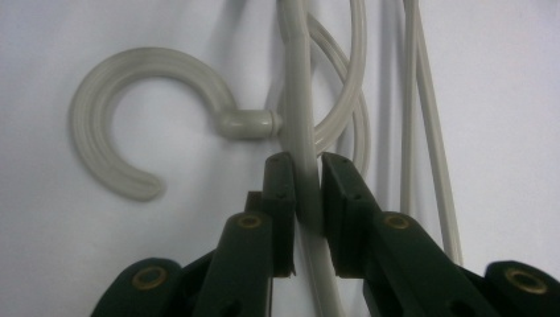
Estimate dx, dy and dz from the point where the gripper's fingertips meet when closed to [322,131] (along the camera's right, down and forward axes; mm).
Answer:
(14, -21, 41)

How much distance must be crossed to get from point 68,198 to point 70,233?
0.013m

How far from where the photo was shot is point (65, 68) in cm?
11.4

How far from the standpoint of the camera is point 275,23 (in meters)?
0.158

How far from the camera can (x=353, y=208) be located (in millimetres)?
75

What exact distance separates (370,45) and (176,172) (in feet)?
0.482

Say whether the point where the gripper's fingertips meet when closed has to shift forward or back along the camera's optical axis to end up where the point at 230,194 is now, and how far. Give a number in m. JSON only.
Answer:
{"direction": "forward", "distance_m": 0.025}

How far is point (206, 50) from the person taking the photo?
5.51 inches

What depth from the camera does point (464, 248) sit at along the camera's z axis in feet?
0.692

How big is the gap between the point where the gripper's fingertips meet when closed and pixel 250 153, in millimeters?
39

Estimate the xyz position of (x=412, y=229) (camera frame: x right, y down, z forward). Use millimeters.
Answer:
(31, 17, 67)

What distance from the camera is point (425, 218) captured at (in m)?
0.195

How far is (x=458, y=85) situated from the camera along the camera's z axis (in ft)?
0.751

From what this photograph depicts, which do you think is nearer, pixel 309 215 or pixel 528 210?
pixel 309 215

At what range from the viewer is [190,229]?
0.128m

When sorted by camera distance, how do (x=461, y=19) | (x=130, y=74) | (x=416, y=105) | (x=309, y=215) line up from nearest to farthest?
(x=309, y=215) → (x=130, y=74) → (x=416, y=105) → (x=461, y=19)

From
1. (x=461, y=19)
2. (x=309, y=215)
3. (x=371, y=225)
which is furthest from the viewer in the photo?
(x=461, y=19)

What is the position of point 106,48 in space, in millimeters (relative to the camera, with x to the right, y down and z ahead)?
(-73, -47, 121)

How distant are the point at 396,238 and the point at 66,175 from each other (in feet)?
0.387

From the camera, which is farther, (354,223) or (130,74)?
(130,74)

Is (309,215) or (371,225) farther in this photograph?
(309,215)

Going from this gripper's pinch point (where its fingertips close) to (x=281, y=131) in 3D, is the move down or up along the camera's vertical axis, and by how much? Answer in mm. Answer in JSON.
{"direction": "up", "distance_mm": 19}

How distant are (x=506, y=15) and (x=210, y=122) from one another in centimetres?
31.1

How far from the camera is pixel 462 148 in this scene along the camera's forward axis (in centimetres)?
22.3

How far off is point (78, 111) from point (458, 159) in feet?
0.796

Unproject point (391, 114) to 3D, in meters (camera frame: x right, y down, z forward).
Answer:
(0.075, -0.029, 0.191)

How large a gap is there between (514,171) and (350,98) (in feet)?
0.638
